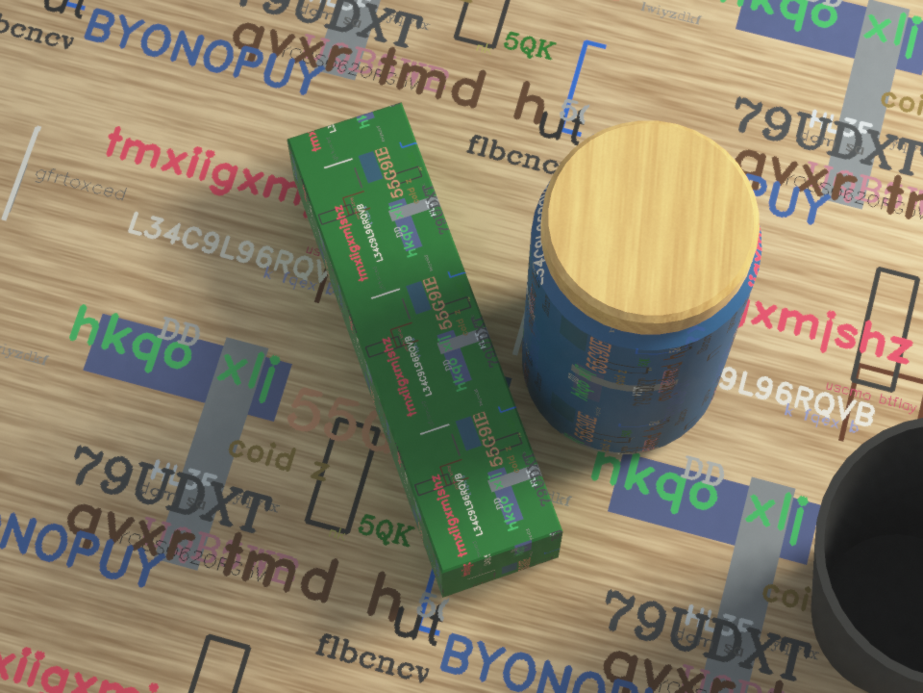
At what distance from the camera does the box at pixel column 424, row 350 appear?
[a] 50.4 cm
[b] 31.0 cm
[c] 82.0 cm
c
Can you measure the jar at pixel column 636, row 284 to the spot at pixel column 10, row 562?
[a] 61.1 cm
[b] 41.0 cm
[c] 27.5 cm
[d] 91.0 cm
c
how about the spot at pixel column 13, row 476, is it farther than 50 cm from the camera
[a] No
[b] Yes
b
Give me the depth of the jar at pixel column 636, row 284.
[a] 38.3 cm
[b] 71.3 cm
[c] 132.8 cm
b
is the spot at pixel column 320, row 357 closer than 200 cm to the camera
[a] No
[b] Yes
b
